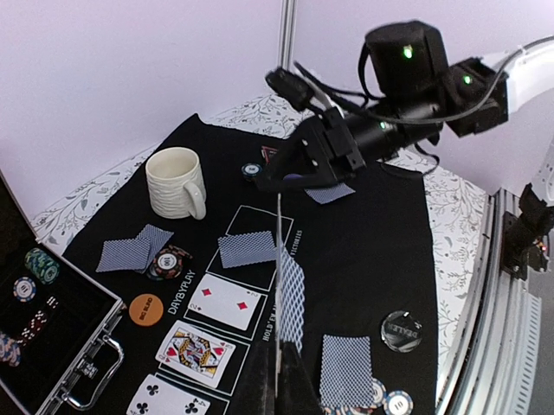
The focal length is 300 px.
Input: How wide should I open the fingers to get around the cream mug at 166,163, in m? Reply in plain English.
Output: Something like 0.090 m.
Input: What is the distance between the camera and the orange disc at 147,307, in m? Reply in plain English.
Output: It's 0.355 m away.
